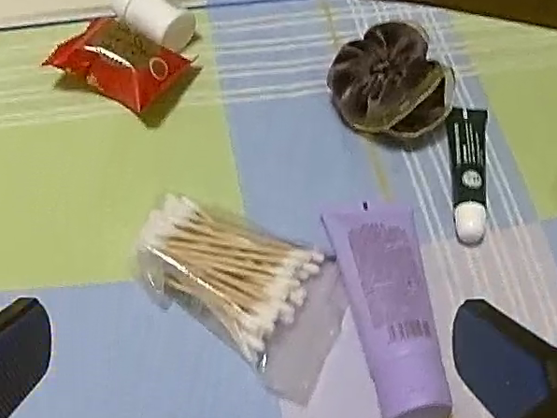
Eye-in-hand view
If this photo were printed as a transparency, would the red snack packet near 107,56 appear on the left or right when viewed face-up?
left
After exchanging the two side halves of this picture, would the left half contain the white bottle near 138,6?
no
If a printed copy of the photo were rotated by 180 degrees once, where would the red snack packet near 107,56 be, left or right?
right
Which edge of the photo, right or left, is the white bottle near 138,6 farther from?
right
